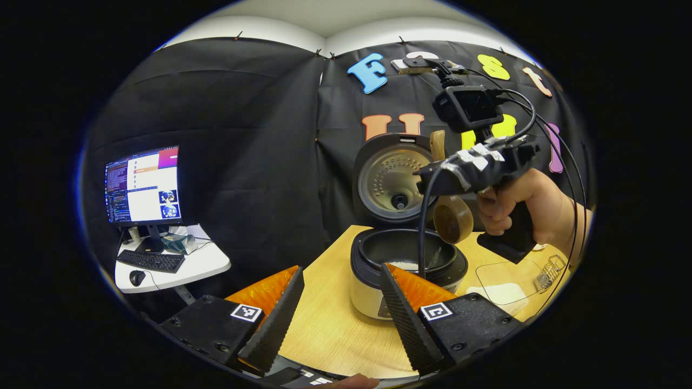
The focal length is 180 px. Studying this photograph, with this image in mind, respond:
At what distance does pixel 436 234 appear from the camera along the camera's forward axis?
1.098 feet

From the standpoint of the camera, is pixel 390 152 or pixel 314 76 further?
pixel 314 76

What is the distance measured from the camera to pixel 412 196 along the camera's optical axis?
0.374 m

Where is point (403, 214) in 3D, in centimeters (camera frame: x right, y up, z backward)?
(13.6, -5.0, -38.2)

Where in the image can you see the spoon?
(453, 219)

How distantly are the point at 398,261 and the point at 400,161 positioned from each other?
0.266 m

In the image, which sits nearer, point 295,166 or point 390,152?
point 390,152

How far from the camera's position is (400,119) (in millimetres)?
720

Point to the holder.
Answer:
(550,267)

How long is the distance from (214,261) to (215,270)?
52 millimetres

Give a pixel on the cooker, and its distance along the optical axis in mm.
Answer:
(408, 265), 364 mm

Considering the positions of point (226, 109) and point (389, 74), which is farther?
point (389, 74)

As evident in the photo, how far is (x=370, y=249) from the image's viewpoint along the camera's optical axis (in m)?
0.339

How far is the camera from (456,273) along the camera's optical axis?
196 mm

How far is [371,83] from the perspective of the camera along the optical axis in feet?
2.466

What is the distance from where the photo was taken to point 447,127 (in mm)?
602

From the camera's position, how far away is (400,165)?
341 millimetres

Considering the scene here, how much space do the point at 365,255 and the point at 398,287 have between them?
0.185 metres

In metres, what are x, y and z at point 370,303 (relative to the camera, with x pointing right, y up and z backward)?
(0.042, -0.201, -0.228)

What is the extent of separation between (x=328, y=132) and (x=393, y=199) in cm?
67.0

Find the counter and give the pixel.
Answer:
(324, 329)
